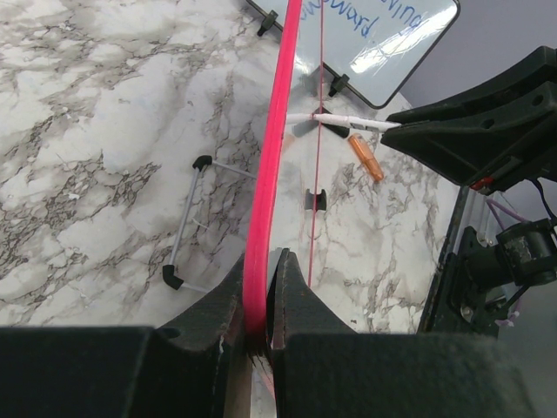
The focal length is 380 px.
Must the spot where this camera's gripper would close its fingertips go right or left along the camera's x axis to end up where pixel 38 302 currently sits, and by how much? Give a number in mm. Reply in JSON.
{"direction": "left", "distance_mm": 179}

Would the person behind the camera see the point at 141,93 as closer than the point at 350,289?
Yes

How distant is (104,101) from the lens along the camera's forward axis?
39.6 centimetres

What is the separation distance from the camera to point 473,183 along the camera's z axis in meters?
0.309

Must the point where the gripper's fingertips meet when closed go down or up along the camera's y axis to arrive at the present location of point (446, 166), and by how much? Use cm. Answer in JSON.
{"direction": "up", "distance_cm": 5.6}

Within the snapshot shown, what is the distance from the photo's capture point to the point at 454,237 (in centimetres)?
64.3

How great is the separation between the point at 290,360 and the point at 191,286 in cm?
34.1

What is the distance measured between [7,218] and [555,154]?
41.6 cm

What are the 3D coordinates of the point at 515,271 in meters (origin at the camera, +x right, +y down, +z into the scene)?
(0.342, 0.090, 0.532)

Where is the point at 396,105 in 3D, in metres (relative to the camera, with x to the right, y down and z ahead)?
(0.236, -0.206, 0.751)

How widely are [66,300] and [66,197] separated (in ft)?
0.300

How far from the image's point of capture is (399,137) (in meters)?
0.305

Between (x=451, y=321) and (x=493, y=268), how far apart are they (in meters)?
0.110

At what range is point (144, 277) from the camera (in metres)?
0.339

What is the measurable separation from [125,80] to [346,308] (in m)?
0.367

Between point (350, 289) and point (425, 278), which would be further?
point (425, 278)

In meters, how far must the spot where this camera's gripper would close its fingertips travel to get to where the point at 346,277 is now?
0.344

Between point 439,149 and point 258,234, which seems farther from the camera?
point 439,149

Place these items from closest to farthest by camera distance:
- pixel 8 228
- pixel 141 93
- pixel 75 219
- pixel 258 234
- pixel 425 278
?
pixel 258 234, pixel 8 228, pixel 75 219, pixel 141 93, pixel 425 278

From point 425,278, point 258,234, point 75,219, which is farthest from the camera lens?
point 425,278

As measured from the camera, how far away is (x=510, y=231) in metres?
0.543

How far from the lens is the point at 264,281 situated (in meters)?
0.100

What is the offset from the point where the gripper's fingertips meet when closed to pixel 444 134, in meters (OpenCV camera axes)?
(0.132, -0.077, 0.137)

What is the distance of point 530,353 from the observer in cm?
62.2

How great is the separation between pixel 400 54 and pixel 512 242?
0.343 metres

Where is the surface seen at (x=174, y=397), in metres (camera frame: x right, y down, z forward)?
(-0.011, 0.020, 0.040)

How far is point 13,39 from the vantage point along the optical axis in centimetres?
37.1
